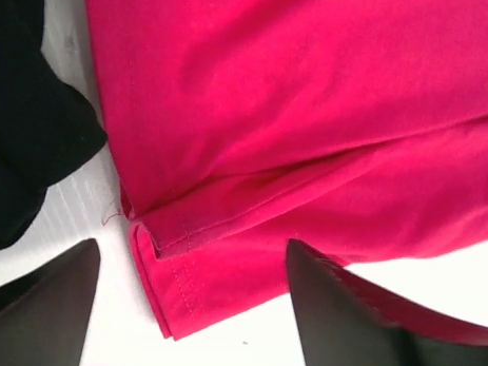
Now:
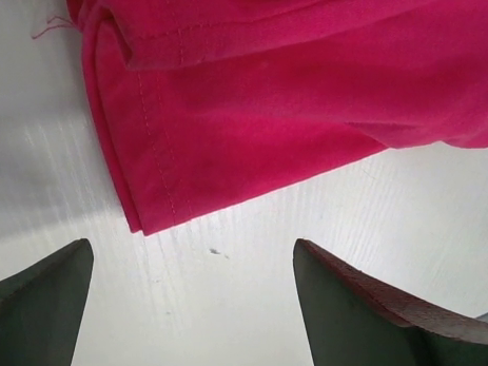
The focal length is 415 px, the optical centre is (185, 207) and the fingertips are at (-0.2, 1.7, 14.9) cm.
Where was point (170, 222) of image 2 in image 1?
[193, 329]
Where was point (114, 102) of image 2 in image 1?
[148, 257]
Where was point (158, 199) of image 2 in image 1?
[183, 316]
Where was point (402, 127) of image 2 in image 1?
[358, 256]
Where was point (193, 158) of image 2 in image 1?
[207, 283]
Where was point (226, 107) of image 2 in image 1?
[228, 250]
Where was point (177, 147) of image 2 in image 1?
[195, 277]
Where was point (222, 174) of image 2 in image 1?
[230, 292]
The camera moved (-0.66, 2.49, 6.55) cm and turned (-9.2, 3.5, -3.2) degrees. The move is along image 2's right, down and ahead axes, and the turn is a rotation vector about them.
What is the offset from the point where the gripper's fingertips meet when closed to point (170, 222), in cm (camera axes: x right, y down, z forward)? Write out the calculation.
Match in image 1: (193, 329)
Lens distortion: small
Without the rotation = (193, 329) rotated by (9.2, -3.5, 3.2) degrees = (163, 259)
Disparity in y = 259 - 222 = 37 px
Pixels from centre = 259 - 207 = 52 px
Depth = (focal length × move down - pixels from centre × move ahead) / disparity = (415 × 2.49 - 52 × 6.55) / 37 = (1033.35 - 340.6) / 37 = 692.75 / 37 = 18.7 cm
Right of the camera = (x - centre x) × depth / focal length = (170 - 185) × 18.7 / 415 = -0.7 cm
Down from the camera = (y - centre y) × depth / focal length = (222 - 207) × 18.7 / 415 = 0.7 cm
From the fingertips = (right, down, depth) - fingertips = (-0.7, 0.7, 18.7) - (-0.2, 1.7, 14.9) = (-0.5, -1.0, 3.8) cm
Would the fingertips close on that exact spot? no
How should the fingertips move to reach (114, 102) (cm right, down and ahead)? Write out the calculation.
Match in image 1: (148, 257)
Lens distortion: small
Without the rotation = (148, 257) rotated by (9.2, -3.5, 3.2) degrees = (122, 187)
Disparity in y = 187 - 102 = 85 px
Pixels from centre = 187 - 207 = -20 px
Depth = (focal length × move down - pixels from centre × move ahead) / disparity = (415 × 2.49 - (-20) × 6.55) / 85 = (1033.35 - (-131)) / 85 = 1164.35 / 85 = 13.7 cm
Right of the camera = (x - centre x) × depth / focal length = (114 - 185) × 13.7 / 415 = -2.3 cm
Down from the camera = (y - centre y) × depth / focal length = (102 - 207) × 13.7 / 415 = -3.5 cm
From the fingertips = (right, down, depth) - fingertips = (-2.3, -3.5, 13.7) - (-0.2, 1.7, 14.9) = (-2.1, -5.2, -1.2) cm
Would the fingertips close on that exact spot? no
